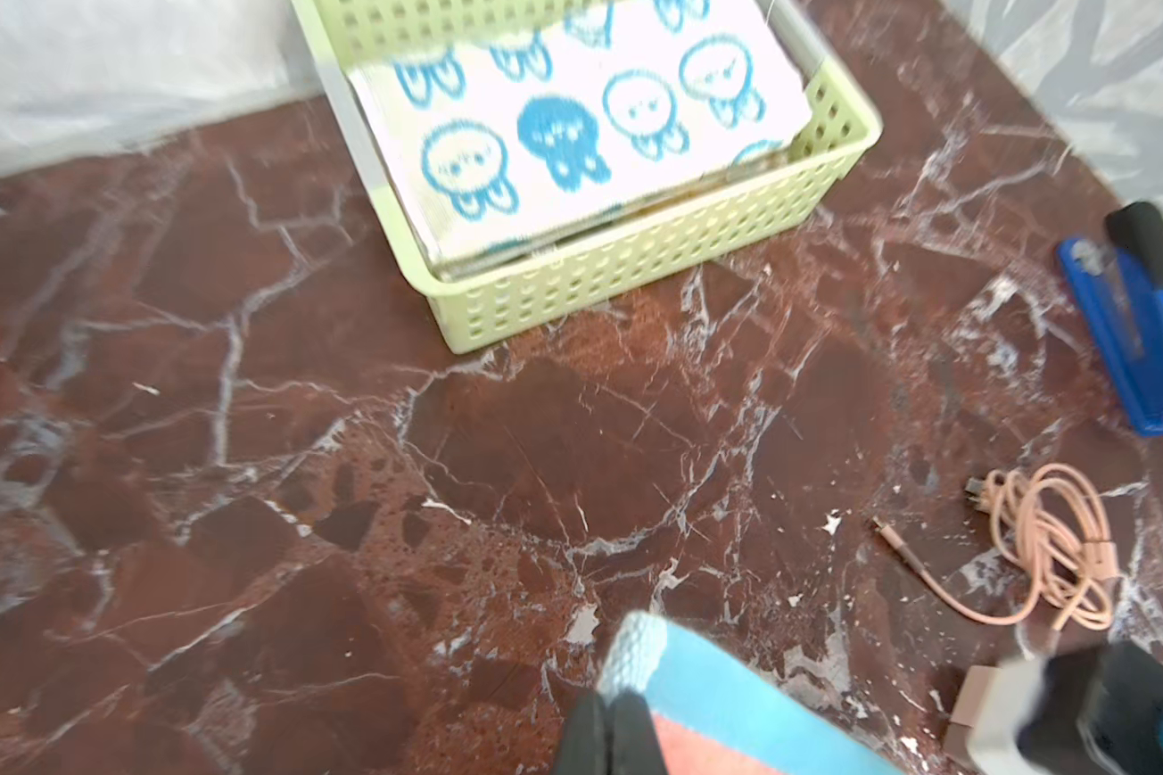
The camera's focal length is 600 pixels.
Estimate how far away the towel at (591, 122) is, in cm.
38.2
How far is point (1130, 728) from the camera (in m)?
0.136
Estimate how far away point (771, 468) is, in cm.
36.2
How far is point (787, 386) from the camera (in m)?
0.386
